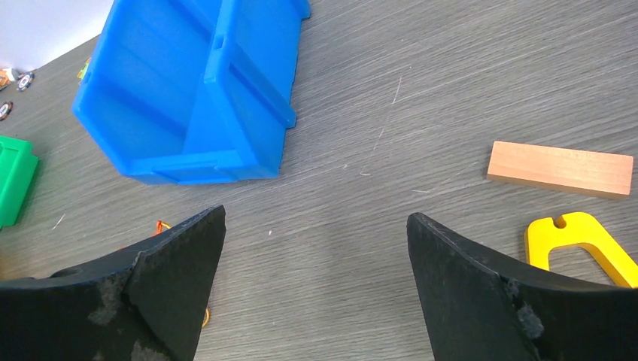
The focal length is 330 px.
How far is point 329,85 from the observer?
315 mm

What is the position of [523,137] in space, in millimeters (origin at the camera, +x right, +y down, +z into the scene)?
(146, -32, 232)

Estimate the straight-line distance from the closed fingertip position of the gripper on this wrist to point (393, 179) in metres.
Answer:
0.126

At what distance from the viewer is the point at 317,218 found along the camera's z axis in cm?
27.3

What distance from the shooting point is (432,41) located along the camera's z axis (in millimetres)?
288

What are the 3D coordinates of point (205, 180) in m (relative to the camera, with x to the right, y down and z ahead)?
(-0.105, -0.001, 0.297)

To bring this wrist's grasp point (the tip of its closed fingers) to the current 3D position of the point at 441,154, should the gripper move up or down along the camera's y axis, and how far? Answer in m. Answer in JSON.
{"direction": "up", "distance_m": 0.038}

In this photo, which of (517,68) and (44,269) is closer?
(517,68)

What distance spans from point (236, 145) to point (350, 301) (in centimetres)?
14.3

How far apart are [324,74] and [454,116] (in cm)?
13.3

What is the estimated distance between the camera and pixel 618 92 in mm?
219

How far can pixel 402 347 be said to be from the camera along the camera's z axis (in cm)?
21.7

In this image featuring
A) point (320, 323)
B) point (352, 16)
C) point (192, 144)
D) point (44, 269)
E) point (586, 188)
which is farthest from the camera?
point (44, 269)

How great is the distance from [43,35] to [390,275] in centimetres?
69.5

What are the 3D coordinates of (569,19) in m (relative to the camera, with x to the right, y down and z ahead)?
(0.191, -0.125, 0.248)

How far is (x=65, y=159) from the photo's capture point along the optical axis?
1.470ft

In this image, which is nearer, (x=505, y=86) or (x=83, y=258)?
(x=505, y=86)

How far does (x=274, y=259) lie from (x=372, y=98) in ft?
0.541

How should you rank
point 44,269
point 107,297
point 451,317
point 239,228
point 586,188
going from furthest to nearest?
point 44,269, point 239,228, point 586,188, point 451,317, point 107,297

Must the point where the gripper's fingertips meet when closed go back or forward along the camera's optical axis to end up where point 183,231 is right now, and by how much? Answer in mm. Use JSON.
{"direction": "back", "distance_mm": 39}

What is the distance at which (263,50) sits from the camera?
27.4 cm

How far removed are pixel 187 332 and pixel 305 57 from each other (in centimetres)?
29.4

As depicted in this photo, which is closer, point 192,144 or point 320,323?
point 320,323

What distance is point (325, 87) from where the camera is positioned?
1.037 feet

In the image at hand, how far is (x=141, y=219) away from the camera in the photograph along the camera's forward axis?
1.151 ft

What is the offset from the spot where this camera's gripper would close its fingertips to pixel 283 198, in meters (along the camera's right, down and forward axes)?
(-0.031, -0.001, 0.142)

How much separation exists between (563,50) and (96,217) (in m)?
0.489
